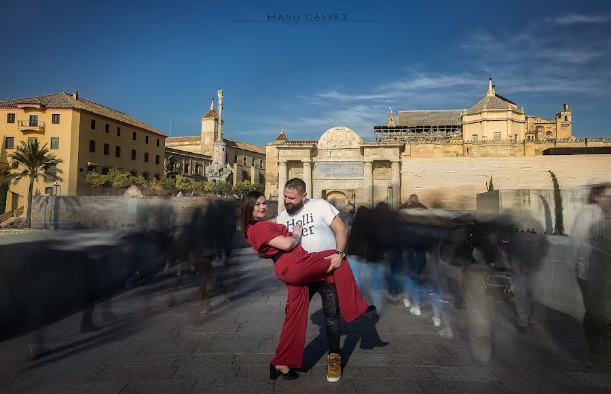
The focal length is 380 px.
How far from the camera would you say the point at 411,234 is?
21.4 feet

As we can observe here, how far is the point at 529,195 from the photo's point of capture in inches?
462

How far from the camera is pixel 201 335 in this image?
14.9 ft

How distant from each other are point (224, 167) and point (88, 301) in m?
60.7

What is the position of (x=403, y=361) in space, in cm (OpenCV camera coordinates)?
(97, 162, 372)

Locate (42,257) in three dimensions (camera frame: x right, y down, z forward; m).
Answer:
(-3.24, 0.75, 4.64)

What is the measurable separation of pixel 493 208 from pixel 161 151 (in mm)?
51221

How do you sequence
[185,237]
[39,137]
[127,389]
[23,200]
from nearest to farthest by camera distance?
[127,389], [185,237], [23,200], [39,137]

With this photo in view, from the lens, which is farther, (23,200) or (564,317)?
(23,200)

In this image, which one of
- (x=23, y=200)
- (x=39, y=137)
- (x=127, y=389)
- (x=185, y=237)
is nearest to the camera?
(x=127, y=389)

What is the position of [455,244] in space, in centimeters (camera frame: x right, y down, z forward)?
(236, 74, 592)

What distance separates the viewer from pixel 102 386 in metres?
3.11

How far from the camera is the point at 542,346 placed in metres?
4.14

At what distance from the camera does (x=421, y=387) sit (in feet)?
10.2

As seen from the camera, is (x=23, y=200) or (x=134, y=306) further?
(x=23, y=200)

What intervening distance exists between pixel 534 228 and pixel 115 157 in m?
46.6

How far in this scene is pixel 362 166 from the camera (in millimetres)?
26938

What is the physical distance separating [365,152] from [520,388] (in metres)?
24.3

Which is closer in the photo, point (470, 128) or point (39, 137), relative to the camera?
point (39, 137)

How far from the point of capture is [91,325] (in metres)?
4.75

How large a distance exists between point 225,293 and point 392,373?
422 centimetres

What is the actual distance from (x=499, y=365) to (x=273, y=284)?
511 centimetres

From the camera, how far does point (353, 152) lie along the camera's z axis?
88.8 feet
